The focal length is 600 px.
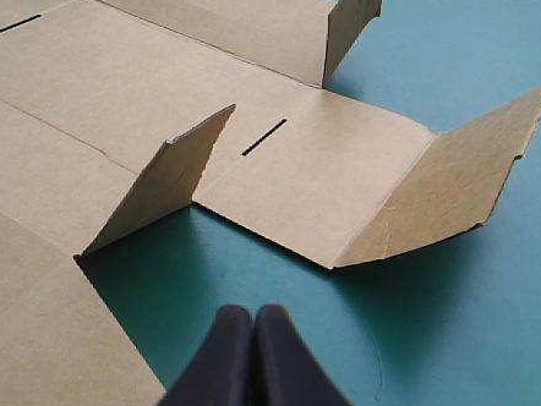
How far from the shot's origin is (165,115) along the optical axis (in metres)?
0.465

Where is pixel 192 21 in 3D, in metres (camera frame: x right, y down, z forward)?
(-0.076, -0.179, 0.588)

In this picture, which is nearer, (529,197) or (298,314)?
(298,314)

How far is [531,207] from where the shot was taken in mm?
428

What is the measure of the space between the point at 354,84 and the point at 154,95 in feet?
0.570

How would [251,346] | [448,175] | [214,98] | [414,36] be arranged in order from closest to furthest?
1. [251,346]
2. [448,175]
3. [214,98]
4. [414,36]

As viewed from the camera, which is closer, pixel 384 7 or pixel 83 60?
pixel 83 60

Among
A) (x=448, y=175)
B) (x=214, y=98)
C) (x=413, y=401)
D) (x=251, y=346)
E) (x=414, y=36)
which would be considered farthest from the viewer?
(x=414, y=36)

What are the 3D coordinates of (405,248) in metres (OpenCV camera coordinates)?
(0.070, 0.024, 0.316)

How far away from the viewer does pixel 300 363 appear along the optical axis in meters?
0.095

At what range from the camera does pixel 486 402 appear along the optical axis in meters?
0.308

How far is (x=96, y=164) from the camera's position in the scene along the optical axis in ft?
1.351

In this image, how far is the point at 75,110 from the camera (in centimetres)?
45.7

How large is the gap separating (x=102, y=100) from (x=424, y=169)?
0.819 feet

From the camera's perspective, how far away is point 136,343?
1.015 ft

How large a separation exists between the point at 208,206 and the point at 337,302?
106 mm

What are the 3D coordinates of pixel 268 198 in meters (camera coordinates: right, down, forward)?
(-0.001, -0.003, 0.405)

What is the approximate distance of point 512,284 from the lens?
0.370 metres

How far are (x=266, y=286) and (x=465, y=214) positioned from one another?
0.382ft

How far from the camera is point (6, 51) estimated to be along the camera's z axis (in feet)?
1.677

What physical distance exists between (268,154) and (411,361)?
0.184 m

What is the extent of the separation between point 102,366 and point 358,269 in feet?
0.515

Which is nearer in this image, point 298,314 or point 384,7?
point 298,314
